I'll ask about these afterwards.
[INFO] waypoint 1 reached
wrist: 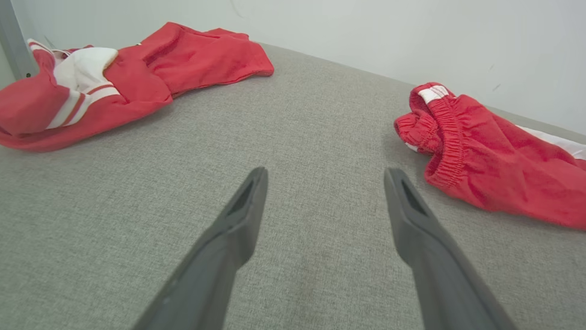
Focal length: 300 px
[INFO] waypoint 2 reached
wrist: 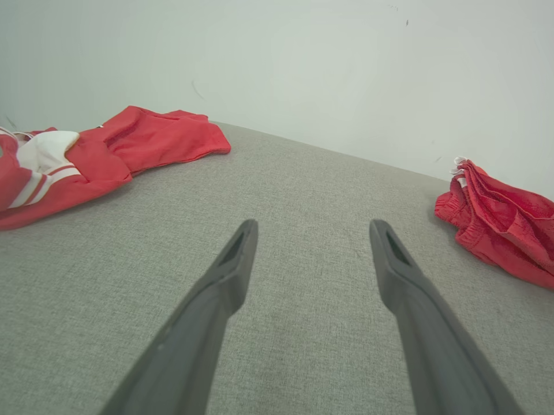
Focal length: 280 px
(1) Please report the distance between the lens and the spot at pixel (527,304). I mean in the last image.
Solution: The spot at pixel (527,304) sits about 23.2 cm away.
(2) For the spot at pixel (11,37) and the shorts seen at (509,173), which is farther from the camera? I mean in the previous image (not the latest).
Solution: The spot at pixel (11,37), it's more distant.
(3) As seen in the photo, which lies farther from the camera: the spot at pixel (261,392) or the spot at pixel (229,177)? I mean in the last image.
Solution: I'd go with the spot at pixel (229,177).
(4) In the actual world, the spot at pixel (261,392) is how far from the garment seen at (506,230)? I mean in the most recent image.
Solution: That's roughly 26.4 cm.
